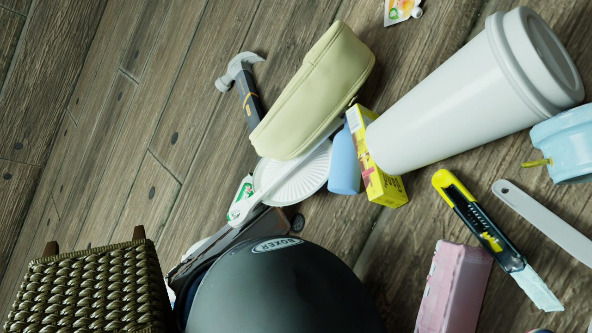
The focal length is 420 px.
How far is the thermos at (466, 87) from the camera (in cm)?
49.6
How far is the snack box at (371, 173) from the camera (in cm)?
59.8
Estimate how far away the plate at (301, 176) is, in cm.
71.0
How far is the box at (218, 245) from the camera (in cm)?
70.2
